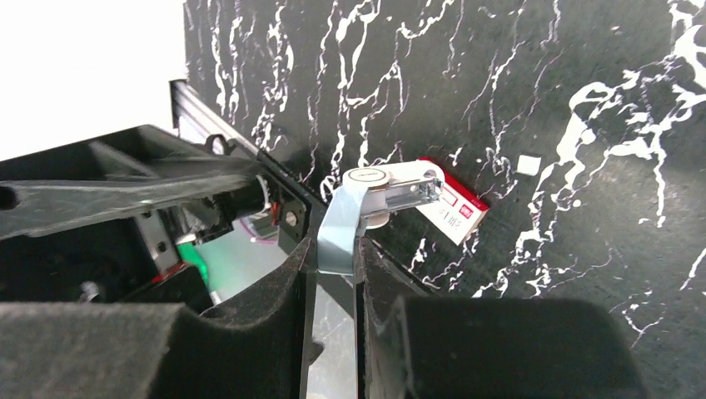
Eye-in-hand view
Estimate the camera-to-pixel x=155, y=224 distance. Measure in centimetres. 18.5 cm
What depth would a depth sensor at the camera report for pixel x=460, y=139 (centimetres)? 27.9 cm
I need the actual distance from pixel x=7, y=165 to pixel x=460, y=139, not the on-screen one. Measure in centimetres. 25.9 cm
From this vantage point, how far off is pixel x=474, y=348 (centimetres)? 3.1 cm
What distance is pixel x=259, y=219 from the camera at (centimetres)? 56.5 cm
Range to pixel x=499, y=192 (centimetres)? 26.9 cm
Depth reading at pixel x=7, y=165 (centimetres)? 13.0 cm
